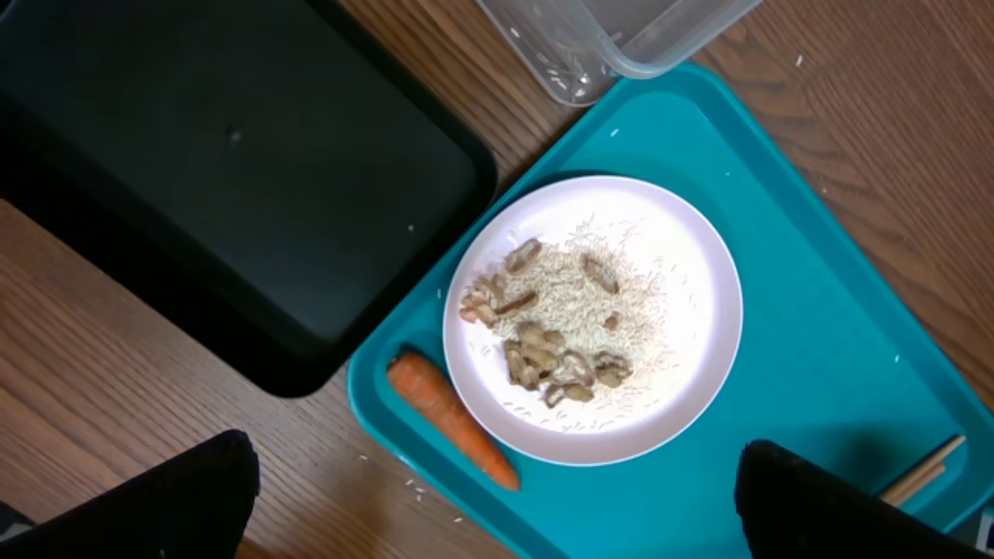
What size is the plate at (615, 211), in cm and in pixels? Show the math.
True span ≈ 18.7 cm
Edges: (443, 320), (741, 320)
Span in pixels = 741 - 443 = 298 px
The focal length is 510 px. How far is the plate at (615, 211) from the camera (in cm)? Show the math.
Distance = focal length · true span / span in pixels = 510 · 18.7 / 298 = 32.0 cm
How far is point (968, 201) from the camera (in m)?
0.332
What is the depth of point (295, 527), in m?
0.349
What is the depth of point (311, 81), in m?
0.286
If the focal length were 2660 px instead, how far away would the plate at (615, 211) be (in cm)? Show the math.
Distance = focal length · true span / span in pixels = 2660 · 18.7 / 298 = 166.9 cm
